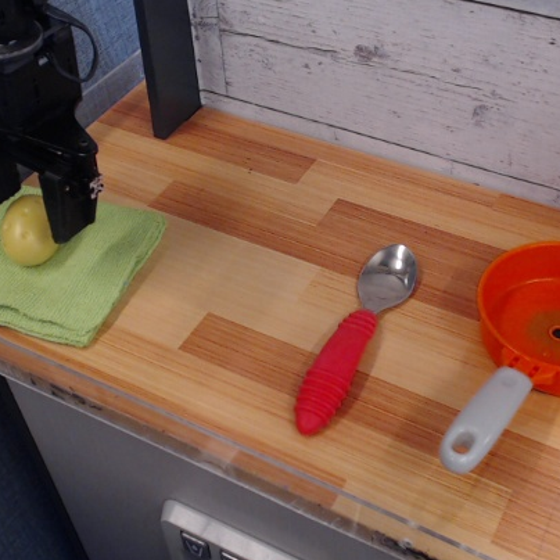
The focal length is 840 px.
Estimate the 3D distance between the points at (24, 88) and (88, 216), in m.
0.082
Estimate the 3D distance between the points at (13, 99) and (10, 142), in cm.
4.2
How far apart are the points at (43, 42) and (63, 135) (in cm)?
4.5
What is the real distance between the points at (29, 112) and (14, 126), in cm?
1.0
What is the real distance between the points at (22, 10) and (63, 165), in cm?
7.5
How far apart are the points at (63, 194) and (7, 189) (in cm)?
7.7
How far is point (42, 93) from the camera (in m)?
0.419
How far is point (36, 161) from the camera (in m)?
0.434
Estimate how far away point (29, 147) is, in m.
0.438
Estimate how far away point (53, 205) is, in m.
0.433
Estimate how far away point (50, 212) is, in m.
0.439
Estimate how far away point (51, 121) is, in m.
0.425
